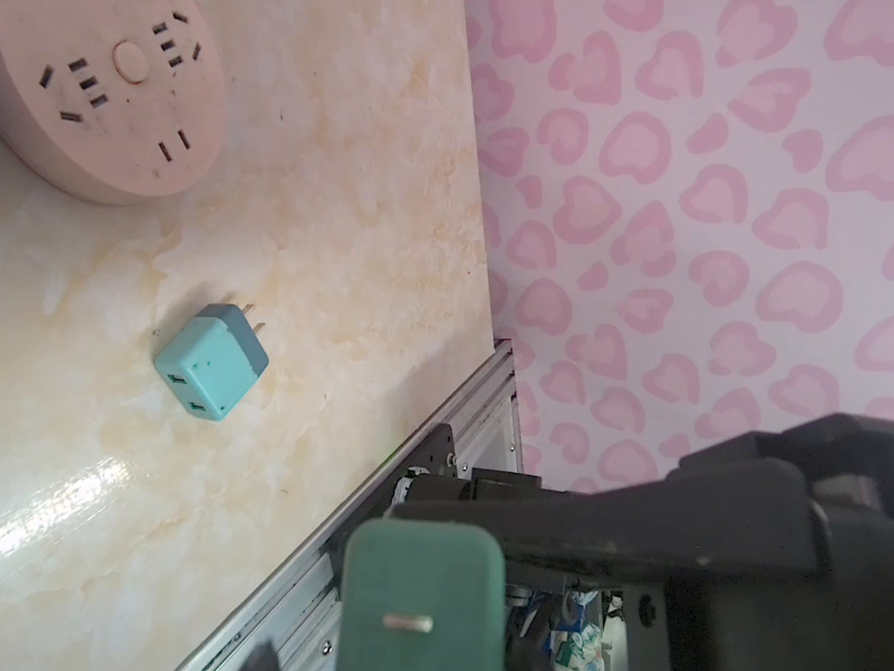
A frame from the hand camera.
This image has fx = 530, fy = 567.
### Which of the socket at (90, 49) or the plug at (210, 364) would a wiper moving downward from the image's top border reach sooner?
The socket

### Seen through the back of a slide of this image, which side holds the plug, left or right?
Right

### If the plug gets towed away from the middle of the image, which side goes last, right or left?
Right

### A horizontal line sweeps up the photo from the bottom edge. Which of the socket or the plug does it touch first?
The plug

